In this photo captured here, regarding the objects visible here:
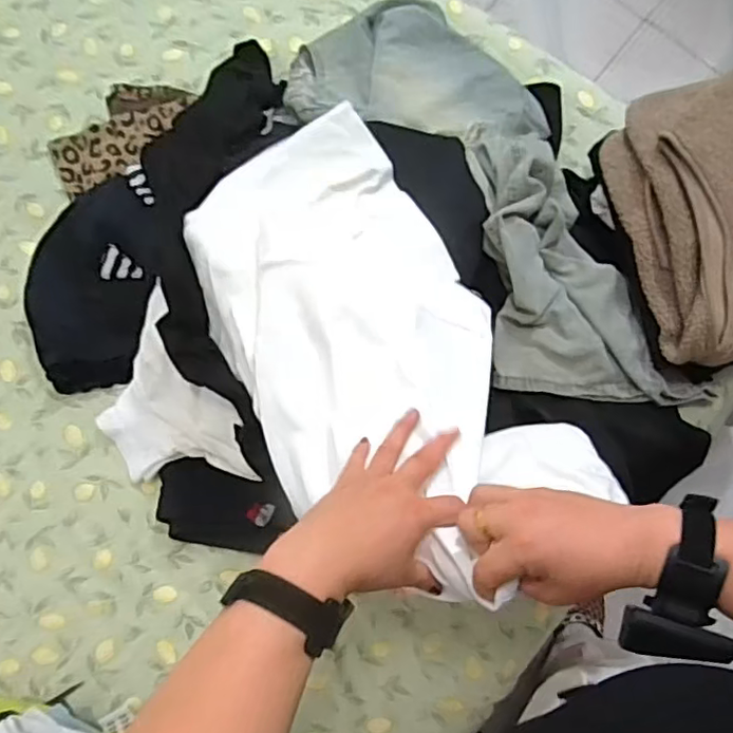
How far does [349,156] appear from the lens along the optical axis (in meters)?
0.710

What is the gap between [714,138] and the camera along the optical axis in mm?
645

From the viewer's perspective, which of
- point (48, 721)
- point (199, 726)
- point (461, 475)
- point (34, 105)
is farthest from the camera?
point (34, 105)

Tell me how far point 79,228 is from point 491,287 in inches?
19.07

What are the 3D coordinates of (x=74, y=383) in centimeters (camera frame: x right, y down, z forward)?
(-33.7, 3.5, 83.8)

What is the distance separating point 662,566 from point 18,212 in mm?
912

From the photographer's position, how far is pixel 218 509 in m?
0.771

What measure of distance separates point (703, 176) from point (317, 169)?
0.400 metres

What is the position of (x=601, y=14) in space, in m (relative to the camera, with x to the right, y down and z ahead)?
(0.553, -0.779, 1.505)

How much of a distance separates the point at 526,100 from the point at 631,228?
237 mm

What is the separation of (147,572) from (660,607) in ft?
2.035

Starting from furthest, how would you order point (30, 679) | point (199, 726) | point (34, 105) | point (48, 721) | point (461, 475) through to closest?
point (34, 105)
point (30, 679)
point (48, 721)
point (461, 475)
point (199, 726)

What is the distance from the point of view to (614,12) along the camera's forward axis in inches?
58.95

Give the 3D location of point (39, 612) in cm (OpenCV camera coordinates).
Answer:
(-38.3, 30.4, 78.7)

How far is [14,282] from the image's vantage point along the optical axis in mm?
911

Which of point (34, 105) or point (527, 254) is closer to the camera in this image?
point (527, 254)

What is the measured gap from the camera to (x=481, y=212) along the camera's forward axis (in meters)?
0.710

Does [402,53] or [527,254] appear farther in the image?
[402,53]

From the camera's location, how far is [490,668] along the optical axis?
661mm

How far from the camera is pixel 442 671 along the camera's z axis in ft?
2.151

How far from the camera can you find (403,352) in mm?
592

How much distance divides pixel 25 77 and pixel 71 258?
12.08 inches
